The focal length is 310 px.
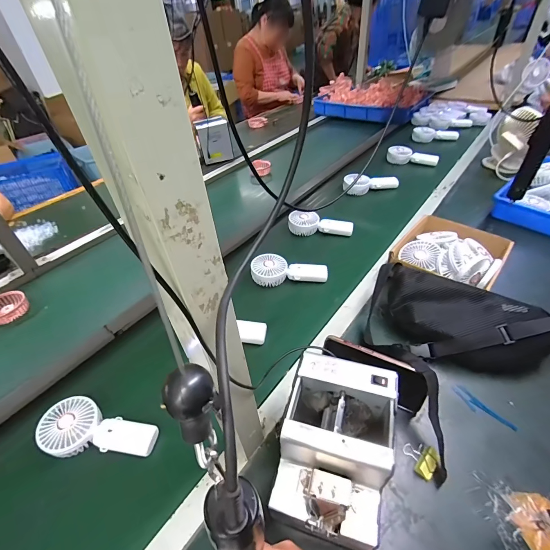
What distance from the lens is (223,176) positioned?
1231 millimetres

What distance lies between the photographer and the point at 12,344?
26.30 inches

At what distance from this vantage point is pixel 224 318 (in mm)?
210

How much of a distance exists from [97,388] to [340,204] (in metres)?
0.851

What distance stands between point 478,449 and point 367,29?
6.134 ft

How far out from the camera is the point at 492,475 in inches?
16.32

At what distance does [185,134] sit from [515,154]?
1.116 m

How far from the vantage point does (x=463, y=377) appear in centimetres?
51.8

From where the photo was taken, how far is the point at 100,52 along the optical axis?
0.127 m

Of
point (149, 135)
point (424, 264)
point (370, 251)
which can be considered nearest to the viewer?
point (149, 135)

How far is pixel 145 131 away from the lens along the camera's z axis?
0.152m

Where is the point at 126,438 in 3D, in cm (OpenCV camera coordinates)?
(-23.6, 25.9, 46.9)

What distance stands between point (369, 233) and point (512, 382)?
51.6 centimetres

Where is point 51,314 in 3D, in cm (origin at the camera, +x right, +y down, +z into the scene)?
(-52.9, 9.5, 71.7)

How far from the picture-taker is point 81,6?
117 millimetres

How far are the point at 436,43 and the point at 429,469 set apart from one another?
1.884 m

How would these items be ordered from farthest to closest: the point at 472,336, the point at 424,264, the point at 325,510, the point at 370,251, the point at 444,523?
1. the point at 370,251
2. the point at 424,264
3. the point at 472,336
4. the point at 444,523
5. the point at 325,510

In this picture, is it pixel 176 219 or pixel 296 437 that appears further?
pixel 296 437

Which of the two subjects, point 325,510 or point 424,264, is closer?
point 325,510

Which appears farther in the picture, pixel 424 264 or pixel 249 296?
pixel 249 296

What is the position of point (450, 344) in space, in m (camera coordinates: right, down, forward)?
(0.304, 0.122, 0.530)

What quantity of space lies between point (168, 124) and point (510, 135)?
1.142m

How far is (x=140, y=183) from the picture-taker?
15.9 centimetres
